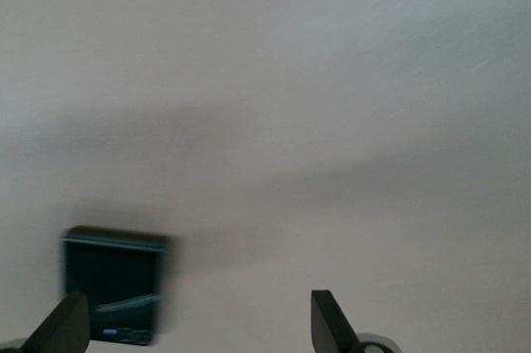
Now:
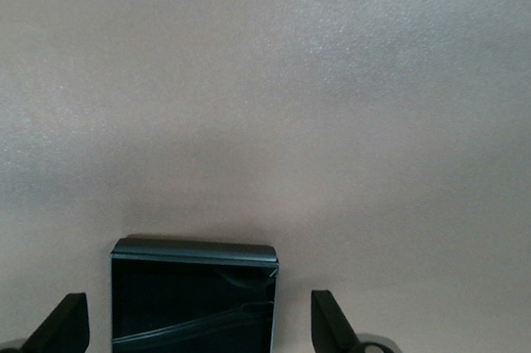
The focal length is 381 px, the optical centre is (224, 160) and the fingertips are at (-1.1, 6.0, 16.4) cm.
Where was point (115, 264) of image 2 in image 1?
[67, 246]
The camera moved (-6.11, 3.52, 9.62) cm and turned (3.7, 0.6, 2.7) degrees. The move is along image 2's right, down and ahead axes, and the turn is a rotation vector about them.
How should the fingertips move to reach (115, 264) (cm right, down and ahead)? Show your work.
Match in image 1: (67, 246)
Lens distortion: small
Without the rotation = (67, 246) rotated by (-3.7, -0.6, -2.7) degrees = (64, 280)
Shift in x = 64 − 115 = -51 px
Pixels from centre = 64 − 224 = -160 px
Depth = (focal length × move right − pixels from centre × move ahead) ÷ shift = (381 × (-6.11) − (-160) × 9.62) ÷ (-51) = (-2327.91 − (-1539.2)) ÷ (-51) = -788.71 ÷ (-51) = 15.5 cm
Right of the camera = (x − centre x) × depth ÷ focal length = (115 − 224) × 15.5 ÷ 381 = -4.4 cm
Down from the camera = (y − centre y) × depth ÷ focal length = (264 − 160) × 15.5 ÷ 381 = 4.2 cm
Offset = (right, down, depth) − fingertips = (-4.4, 4.2, 15.5) − (-1.1, 6.0, 16.4) = (-3.3, -1.8, -0.9) cm
Between the fingers? no
